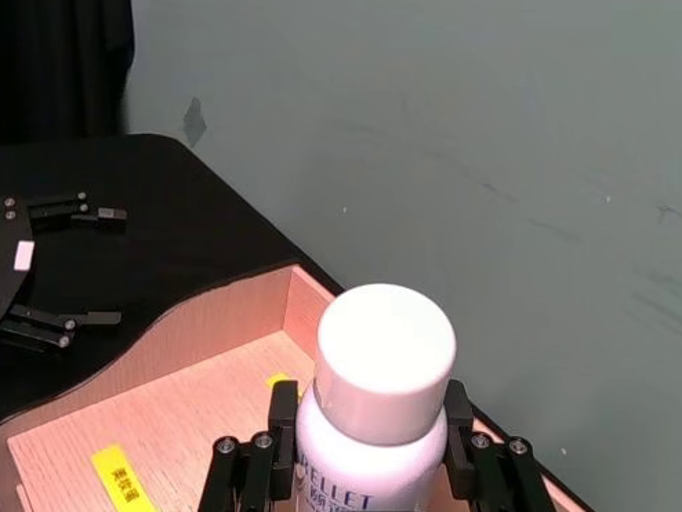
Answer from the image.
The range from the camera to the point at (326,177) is 22.7 in.
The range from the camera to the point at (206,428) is 12.0 in.
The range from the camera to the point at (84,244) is 22.4 in.
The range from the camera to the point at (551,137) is 14.6 in.
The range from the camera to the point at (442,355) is 5.2 in.
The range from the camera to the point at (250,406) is 12.7 in.
